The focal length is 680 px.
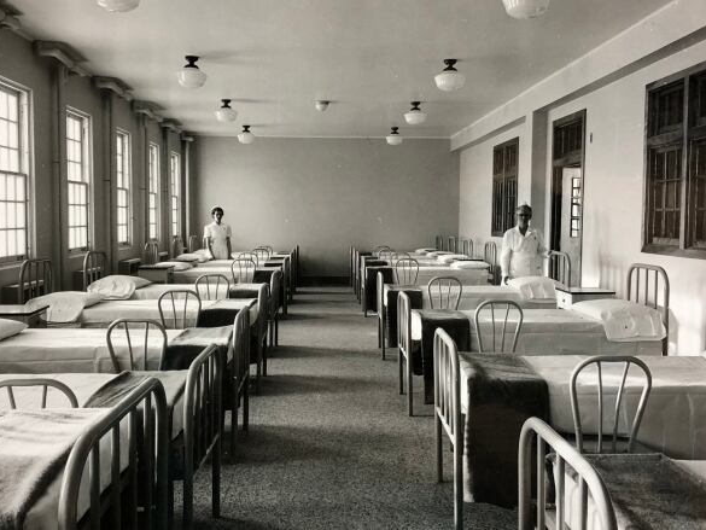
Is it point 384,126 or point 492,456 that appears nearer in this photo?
point 492,456

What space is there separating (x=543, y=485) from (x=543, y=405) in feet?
3.60

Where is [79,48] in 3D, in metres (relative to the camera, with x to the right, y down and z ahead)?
(-2.84, -2.24, 6.90)

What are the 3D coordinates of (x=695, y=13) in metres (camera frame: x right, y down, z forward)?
(2.56, -1.88, 5.14)

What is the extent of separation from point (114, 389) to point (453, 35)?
15.9 feet

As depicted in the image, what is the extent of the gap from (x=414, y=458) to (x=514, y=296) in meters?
2.77

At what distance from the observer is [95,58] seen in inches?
287

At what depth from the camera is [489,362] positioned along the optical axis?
3385 millimetres

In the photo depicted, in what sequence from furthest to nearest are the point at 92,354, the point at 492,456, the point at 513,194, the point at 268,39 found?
the point at 513,194 > the point at 268,39 > the point at 92,354 > the point at 492,456

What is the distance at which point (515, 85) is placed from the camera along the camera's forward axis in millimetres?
8727

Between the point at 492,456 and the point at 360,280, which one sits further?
the point at 360,280

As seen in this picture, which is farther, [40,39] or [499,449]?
[40,39]

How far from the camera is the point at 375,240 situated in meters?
14.2

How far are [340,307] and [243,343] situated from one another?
21.2ft

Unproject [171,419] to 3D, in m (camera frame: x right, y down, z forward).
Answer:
(-0.71, 0.61, 2.62)

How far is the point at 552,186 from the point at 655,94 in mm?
2613

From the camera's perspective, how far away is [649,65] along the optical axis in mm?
6331

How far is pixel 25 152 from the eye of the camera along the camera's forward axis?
646 centimetres

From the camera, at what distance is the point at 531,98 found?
8994mm

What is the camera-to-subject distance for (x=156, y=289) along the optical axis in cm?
682

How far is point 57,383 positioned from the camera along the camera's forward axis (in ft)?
7.38

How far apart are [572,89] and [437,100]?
261 cm

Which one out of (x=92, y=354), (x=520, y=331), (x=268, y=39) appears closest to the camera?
(x=92, y=354)
